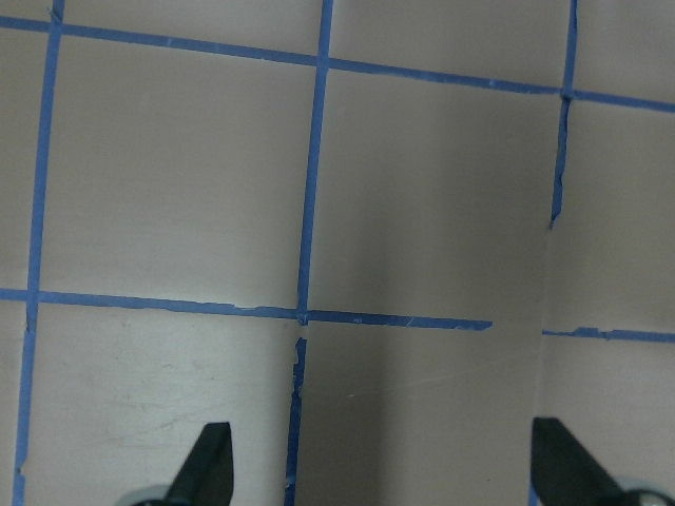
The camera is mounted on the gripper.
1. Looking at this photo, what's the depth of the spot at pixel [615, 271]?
49.7 centimeters
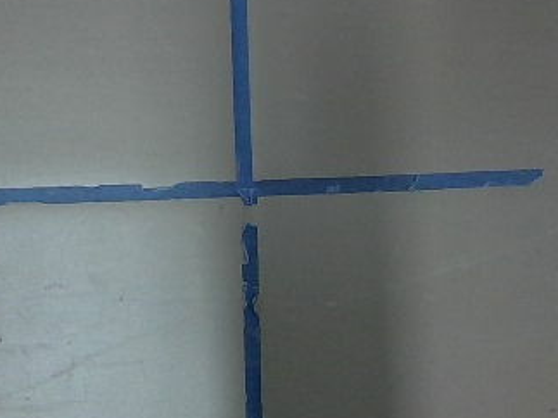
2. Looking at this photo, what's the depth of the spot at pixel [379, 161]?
49.6 centimeters
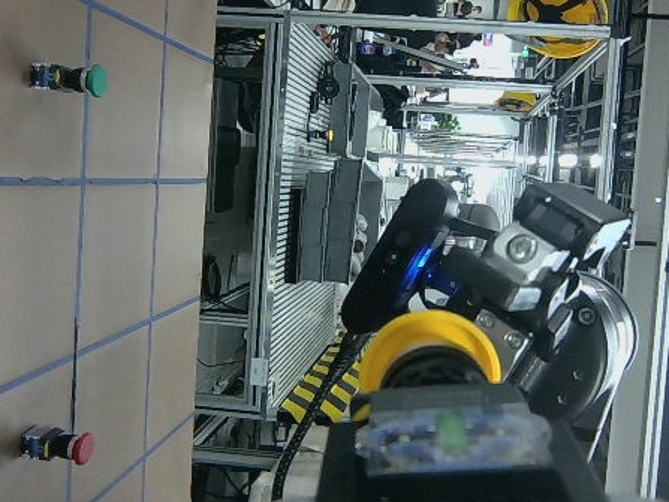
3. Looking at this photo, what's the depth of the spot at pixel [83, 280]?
100.2 centimeters
